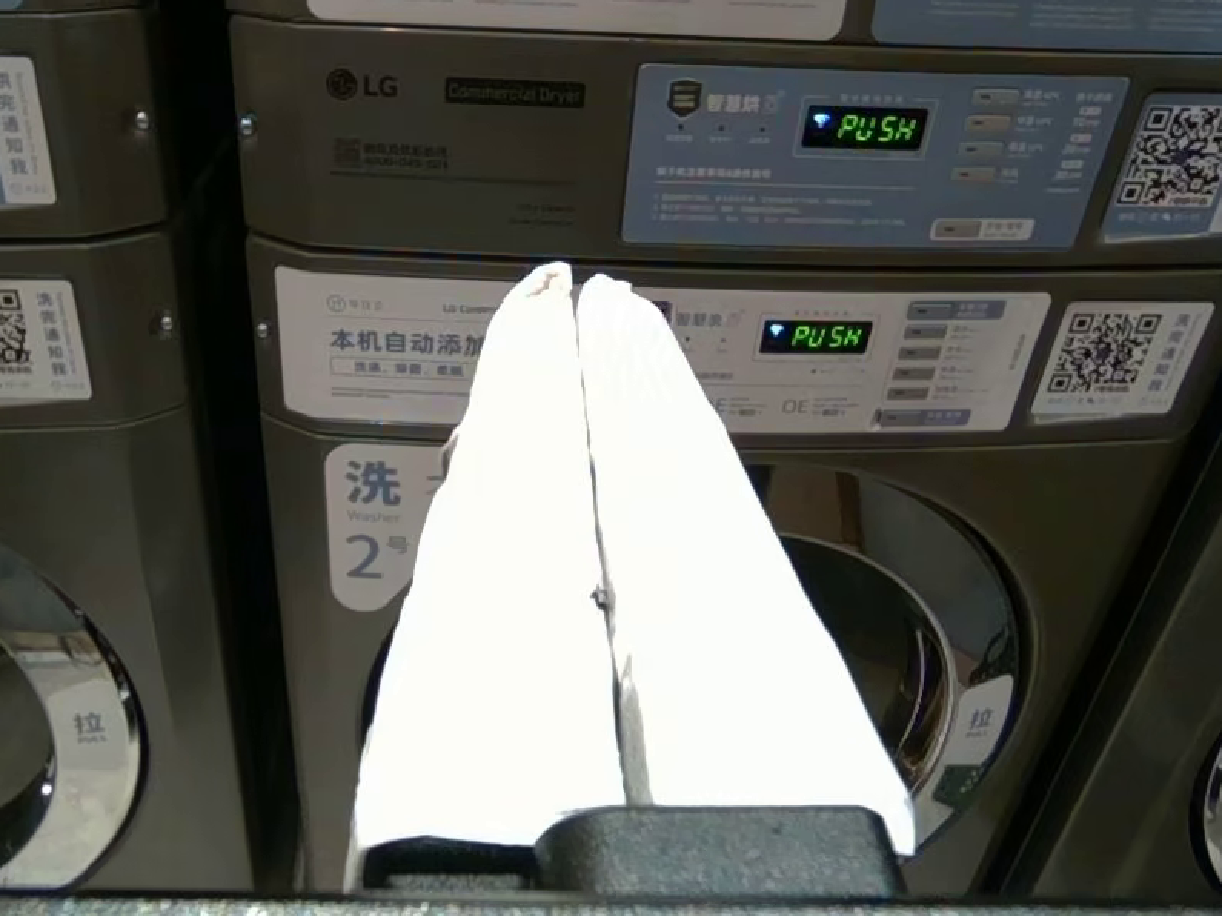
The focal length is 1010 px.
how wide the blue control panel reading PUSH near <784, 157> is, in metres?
Close to 0.102 m.
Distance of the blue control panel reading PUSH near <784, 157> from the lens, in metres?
Somewhere near 0.572 m.
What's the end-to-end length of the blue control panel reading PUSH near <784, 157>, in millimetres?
I'd guess 279 mm.
